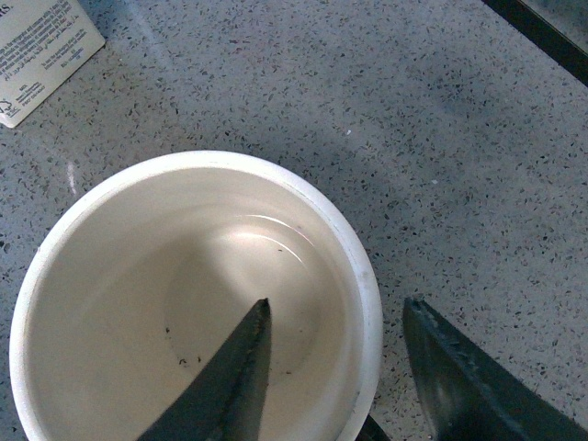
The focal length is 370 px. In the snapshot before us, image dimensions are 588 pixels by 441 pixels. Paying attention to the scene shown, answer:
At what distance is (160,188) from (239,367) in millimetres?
64

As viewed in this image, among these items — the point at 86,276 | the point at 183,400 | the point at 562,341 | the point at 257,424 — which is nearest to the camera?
the point at 183,400

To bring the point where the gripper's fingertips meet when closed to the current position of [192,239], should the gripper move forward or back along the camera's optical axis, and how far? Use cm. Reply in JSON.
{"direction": "forward", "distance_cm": 6.0}

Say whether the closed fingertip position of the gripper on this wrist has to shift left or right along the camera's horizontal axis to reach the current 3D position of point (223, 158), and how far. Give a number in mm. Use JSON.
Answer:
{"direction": "left", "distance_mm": 29}

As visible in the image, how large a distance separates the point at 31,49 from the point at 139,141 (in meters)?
0.06

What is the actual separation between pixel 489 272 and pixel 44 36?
0.24m

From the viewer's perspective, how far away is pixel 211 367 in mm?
72

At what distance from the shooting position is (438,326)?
85 millimetres

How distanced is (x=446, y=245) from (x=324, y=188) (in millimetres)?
67

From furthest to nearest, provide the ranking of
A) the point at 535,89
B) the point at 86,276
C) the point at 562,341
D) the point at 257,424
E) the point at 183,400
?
the point at 535,89
the point at 562,341
the point at 86,276
the point at 257,424
the point at 183,400

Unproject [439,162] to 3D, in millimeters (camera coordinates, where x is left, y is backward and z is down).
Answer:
(-76, -190, -33)

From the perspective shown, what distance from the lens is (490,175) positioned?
189mm

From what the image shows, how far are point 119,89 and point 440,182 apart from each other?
17.9 centimetres

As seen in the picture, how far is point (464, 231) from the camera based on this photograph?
0.18 meters

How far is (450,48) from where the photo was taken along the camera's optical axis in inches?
8.01

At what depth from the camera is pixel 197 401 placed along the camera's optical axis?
0.06 m

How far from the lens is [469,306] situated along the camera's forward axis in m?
0.18

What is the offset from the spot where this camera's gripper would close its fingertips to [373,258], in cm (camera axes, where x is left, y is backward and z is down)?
(-3.1, -8.0, -0.6)

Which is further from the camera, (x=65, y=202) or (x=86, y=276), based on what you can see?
(x=65, y=202)

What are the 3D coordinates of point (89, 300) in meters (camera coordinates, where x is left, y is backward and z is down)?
(0.065, -0.116, 0.024)

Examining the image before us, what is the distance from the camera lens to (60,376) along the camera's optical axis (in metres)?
0.10

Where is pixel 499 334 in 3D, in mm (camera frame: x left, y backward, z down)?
(-98, -174, 53)

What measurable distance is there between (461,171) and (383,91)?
0.06 meters

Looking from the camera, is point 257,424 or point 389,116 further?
point 389,116

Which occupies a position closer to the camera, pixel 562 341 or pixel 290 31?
pixel 562 341

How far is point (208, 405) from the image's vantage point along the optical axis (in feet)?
0.21

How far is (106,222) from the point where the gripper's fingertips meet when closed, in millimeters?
70
